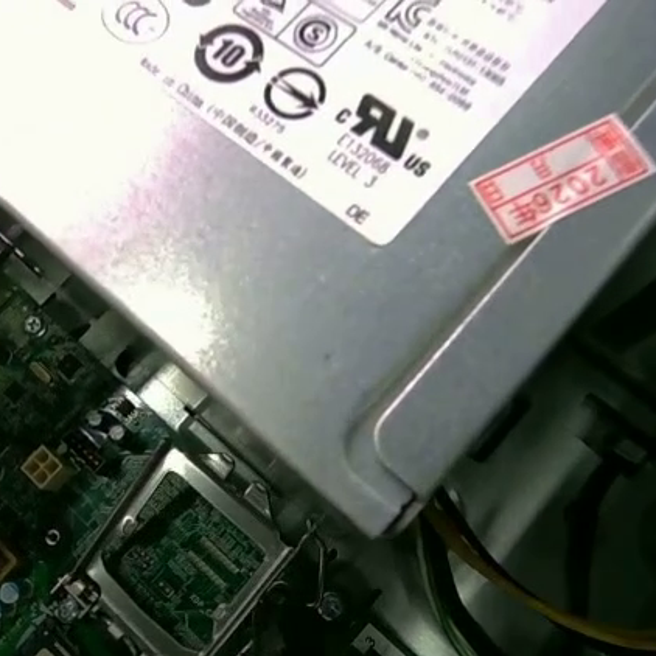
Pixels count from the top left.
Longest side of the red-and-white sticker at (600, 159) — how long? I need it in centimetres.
Probably 1.5cm.

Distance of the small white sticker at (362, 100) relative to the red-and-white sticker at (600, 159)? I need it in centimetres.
Straight line: 2.2cm.

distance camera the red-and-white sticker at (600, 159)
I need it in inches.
2.1in or so.

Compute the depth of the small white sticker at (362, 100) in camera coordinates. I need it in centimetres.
The small white sticker at (362, 100) sits about 5.8cm away.

